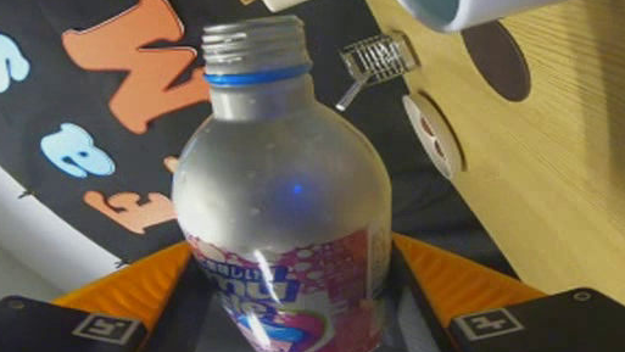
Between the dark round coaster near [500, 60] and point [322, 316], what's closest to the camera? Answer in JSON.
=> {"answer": "point [322, 316]"}
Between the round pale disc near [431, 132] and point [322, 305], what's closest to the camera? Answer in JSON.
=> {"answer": "point [322, 305]"}
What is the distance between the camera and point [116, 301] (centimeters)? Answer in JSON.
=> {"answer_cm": 9.9}
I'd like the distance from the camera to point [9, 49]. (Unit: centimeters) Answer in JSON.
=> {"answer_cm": 74.5}
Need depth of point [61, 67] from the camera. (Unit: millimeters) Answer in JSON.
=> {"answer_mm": 815}
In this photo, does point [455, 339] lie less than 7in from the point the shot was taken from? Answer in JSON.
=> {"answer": true}
